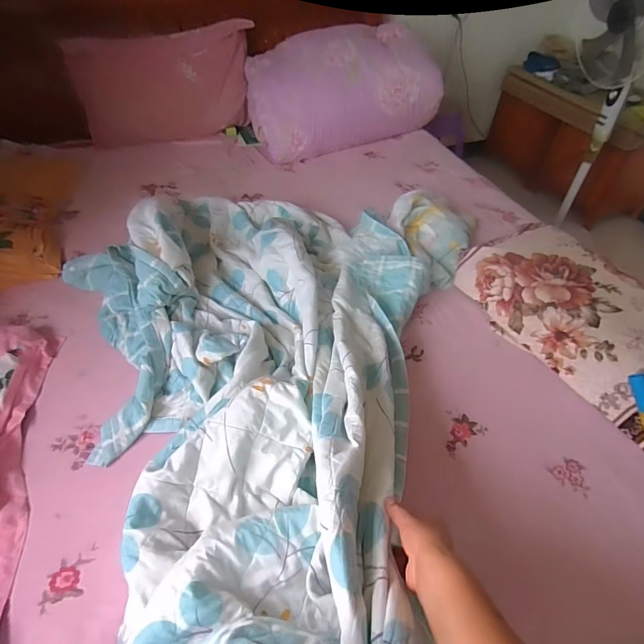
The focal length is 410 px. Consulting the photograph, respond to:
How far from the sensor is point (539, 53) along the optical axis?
198.3 cm

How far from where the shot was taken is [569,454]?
0.764 metres

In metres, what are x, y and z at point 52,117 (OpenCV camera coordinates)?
(-1.173, -0.890, 1.763)

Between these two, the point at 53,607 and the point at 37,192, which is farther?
the point at 37,192

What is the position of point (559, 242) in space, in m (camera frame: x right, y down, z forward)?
(0.593, -0.199, 1.011)

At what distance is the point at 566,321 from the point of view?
0.885 meters

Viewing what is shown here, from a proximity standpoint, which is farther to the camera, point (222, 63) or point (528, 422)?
point (222, 63)

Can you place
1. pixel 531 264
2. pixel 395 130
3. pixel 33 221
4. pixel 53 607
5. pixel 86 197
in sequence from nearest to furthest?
pixel 53 607
pixel 531 264
pixel 33 221
pixel 86 197
pixel 395 130

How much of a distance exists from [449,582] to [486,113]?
2461 millimetres

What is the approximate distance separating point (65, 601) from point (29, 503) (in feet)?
0.605

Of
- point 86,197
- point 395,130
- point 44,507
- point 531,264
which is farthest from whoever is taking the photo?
point 395,130

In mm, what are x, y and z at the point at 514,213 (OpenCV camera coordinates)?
(596, -335, 1256)

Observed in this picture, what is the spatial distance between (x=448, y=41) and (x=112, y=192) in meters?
1.682

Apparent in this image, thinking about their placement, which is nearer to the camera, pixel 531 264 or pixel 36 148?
pixel 531 264

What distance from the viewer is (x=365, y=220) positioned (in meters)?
1.071

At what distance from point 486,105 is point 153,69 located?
5.590ft

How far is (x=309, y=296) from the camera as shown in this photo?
920mm

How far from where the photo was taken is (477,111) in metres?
2.260

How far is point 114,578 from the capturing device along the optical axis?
2.101 ft

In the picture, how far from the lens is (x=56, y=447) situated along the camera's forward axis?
2.557ft

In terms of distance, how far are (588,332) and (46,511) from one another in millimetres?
1095

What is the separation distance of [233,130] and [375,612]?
168.6cm

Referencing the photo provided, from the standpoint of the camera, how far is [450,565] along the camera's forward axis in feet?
1.254
